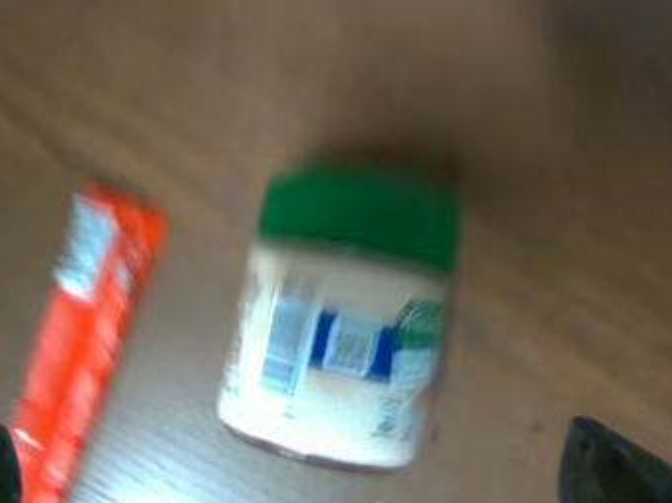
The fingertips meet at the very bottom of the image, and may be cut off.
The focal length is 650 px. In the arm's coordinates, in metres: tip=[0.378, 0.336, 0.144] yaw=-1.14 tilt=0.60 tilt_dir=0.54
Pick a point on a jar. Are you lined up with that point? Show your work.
Jar: at (340, 327)
Going straight down, the gripper lands at: (302, 421)
Error right in the image: about 0.011 m
Error up in the image: about 0.026 m
Image right, in the arm's axes = (cos(yaw), sin(yaw)) = (cos(-1.14), sin(-1.14)) = (0.418, -0.909)
Image up, in the arm's axes = (-sin(yaw), cos(yaw)) = (0.909, 0.418)
Move = error right * image right + error up * image up = 0.011 * (0.418, -0.909) + 0.026 * (0.909, 0.418) = (0.028, 0.001) m
New position = tip + move = (0.378, 0.336) + (0.028, 0.001) = (0.406, 0.337) m
Length of the move = sqrt(0.028^2 + 0.001^2) = 0.028 m
Lined up (within 0.02 m)? 0.028 >= 0.02, so no
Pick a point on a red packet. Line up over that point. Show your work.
Red packet: at (78, 366)
Going straight down, the gripper lands at: (302, 421)
Error right in the image: about -0.089 m
Error up in the image: about 0.013 m
Image right, in the arm's axes = (cos(yaw), sin(yaw)) = (cos(-1.14), sin(-1.14)) = (0.418, -0.909)
Image up, in the arm's axes = (-sin(yaw), cos(yaw)) = (0.909, 0.418)
Move = error right * image right + error up * image up = -0.089 * (0.418, -0.909) + 0.013 * (0.909, 0.418) = (-0.025, 0.086) m
New position = tip + move = (0.378, 0.336) + (-0.025, 0.086) = (0.353, 0.422) m
Length of the move = sqrt((-0.025)^2 + 0.086^2) = 0.090 m
Lined up to begin with (within 0.02 m)? 0.090 >= 0.02, so no
